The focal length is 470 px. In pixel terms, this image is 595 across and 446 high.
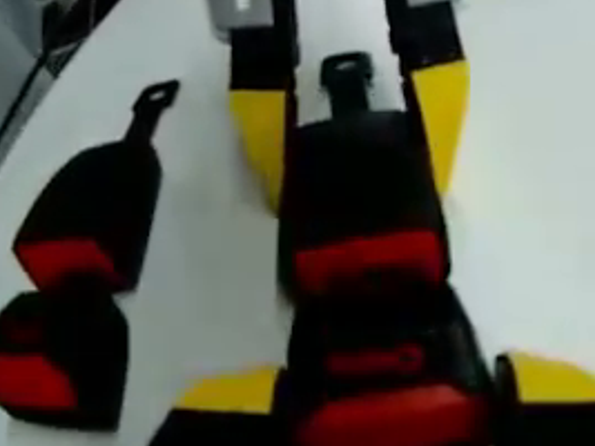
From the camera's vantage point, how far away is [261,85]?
15.7 cm

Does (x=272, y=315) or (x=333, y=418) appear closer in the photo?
(x=333, y=418)

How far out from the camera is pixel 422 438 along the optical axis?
95 mm

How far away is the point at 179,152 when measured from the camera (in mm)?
228

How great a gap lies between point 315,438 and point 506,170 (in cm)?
12.9

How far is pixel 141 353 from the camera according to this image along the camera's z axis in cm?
15.5

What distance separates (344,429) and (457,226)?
91 mm

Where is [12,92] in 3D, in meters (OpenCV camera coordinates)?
(-0.227, -0.090, 0.308)

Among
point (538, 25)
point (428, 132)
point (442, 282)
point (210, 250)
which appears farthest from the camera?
point (538, 25)

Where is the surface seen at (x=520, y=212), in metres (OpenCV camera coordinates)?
(0.080, -0.002, 0.157)

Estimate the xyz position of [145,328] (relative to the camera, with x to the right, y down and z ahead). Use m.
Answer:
(-0.055, 0.039, 0.161)

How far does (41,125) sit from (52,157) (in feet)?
0.169

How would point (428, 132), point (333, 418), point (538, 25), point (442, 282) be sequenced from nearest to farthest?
point (333, 418) < point (442, 282) < point (428, 132) < point (538, 25)

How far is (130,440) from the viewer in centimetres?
13.3

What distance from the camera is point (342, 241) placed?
127mm

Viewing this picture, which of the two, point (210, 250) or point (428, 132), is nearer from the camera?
point (428, 132)

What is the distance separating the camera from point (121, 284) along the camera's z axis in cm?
16.3

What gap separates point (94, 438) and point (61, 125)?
216 mm

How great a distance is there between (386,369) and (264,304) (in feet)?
0.209

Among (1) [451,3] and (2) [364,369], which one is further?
(1) [451,3]

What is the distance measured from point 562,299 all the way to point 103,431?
155mm

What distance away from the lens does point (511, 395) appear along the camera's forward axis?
0.085m

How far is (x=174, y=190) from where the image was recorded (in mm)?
209
